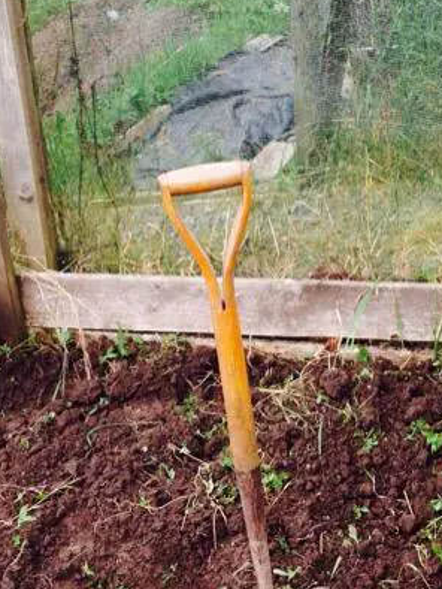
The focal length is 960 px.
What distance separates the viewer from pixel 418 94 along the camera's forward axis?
3.33 m

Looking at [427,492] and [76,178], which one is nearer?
[427,492]

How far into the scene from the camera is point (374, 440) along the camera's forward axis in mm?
3031

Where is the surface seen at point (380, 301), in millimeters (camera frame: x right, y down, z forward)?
(551, 23, 3299)

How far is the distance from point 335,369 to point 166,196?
1.47 meters

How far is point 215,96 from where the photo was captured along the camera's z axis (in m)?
3.56

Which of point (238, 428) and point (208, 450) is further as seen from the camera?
point (208, 450)

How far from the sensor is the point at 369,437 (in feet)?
10.0

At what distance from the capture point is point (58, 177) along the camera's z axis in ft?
12.2

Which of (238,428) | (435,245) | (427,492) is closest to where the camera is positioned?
(238,428)

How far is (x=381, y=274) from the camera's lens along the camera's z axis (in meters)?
3.46

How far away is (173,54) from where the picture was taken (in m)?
3.54

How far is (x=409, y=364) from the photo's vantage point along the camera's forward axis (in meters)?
3.30

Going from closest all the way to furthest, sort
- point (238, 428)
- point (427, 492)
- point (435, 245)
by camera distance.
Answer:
point (238, 428) < point (427, 492) < point (435, 245)

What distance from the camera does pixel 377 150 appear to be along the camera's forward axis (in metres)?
3.43

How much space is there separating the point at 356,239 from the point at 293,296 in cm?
33

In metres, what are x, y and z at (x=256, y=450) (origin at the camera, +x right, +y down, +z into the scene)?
(0.08, 0.35, 2.20)

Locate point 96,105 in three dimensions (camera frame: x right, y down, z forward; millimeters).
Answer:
(-469, -715, 3637)

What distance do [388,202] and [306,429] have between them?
90cm

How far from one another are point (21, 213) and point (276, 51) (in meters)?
1.14

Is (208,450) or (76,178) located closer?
(208,450)

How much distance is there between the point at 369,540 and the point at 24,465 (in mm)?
1125

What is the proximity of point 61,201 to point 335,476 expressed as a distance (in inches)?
61.2
